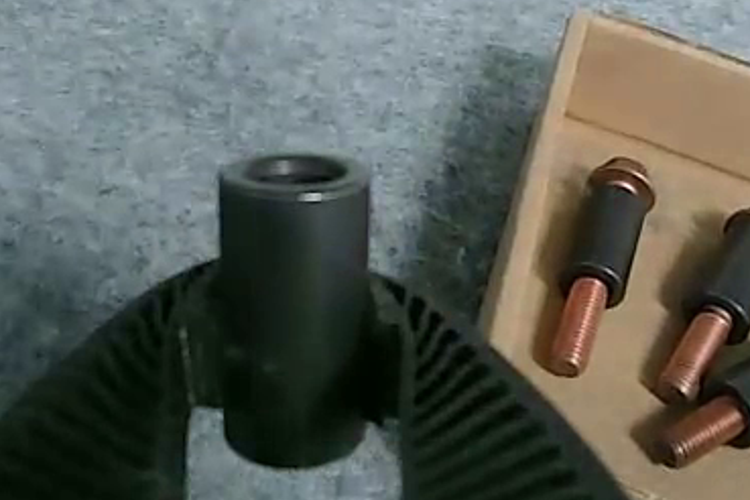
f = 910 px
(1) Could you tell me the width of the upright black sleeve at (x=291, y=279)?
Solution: 2.1 centimetres
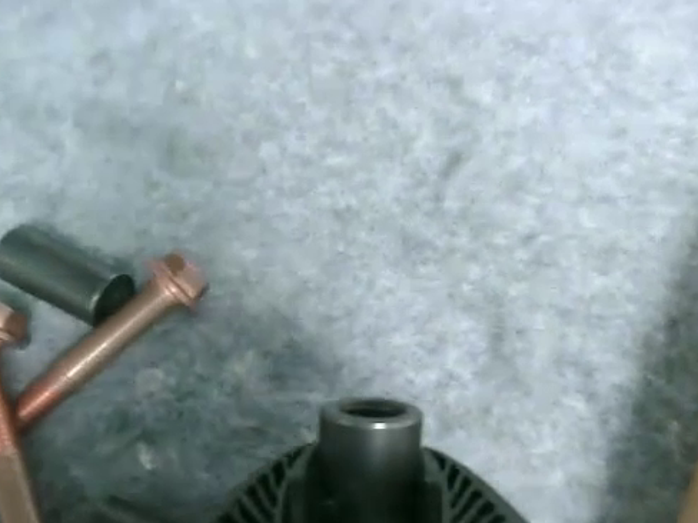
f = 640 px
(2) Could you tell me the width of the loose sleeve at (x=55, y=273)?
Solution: 1.8 centimetres
